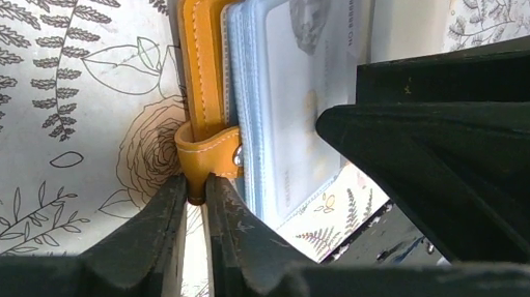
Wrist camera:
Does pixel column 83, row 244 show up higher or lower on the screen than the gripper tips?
Lower.

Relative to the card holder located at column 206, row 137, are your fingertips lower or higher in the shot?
Lower.

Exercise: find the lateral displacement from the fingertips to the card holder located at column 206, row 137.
0.3 cm to the right.

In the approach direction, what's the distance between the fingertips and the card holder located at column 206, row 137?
Approx. 1.0 cm.

